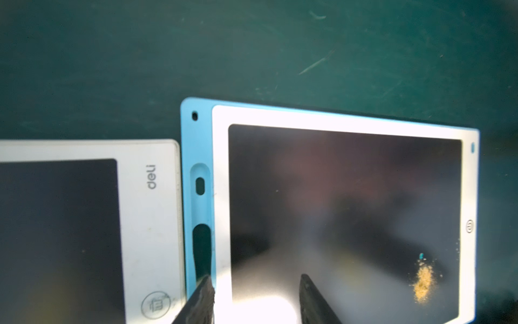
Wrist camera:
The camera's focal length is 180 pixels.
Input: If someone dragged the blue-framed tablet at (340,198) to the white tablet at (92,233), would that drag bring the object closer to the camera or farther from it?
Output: Closer
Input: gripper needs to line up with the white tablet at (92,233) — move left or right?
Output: Left
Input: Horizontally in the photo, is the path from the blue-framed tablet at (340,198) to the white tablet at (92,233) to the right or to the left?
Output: Left
